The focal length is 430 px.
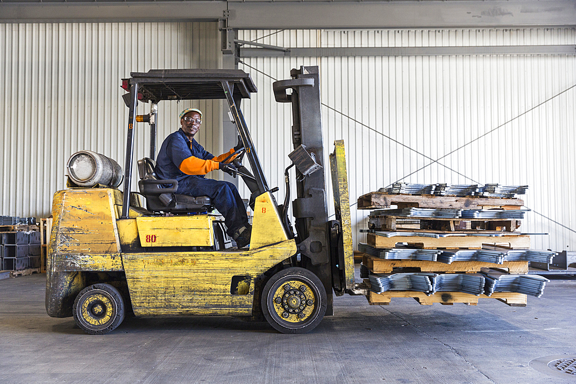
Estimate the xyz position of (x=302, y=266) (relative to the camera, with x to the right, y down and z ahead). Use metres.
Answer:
(0.16, 0.80, 4.60)

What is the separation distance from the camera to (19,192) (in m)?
11.5

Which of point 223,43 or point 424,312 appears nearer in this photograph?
point 424,312

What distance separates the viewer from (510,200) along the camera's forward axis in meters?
4.68

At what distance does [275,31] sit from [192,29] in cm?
226

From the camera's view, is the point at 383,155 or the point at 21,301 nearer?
the point at 21,301

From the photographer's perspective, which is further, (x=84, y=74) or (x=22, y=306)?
(x=84, y=74)

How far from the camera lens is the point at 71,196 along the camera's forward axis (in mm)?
4375

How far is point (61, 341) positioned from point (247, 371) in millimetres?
2092

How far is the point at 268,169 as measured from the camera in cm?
1146

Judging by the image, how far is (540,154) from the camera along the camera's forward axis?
1147cm

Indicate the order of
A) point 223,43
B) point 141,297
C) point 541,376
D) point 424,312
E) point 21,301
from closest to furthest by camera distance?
1. point 541,376
2. point 141,297
3. point 424,312
4. point 21,301
5. point 223,43

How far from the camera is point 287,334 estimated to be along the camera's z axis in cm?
433

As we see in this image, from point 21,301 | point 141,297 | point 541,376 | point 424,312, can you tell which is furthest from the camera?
point 21,301

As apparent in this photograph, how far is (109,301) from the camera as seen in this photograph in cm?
441

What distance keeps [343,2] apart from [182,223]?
8110mm

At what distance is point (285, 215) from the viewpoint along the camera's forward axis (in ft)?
15.0

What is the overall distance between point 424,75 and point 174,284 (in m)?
9.61

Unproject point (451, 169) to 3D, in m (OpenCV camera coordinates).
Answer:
(4.33, -0.59, 11.41)

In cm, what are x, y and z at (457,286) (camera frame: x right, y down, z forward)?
(175, 98, 446)

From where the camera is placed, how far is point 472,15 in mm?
10227

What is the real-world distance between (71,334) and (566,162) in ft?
39.8

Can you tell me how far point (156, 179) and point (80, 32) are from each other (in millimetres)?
9298
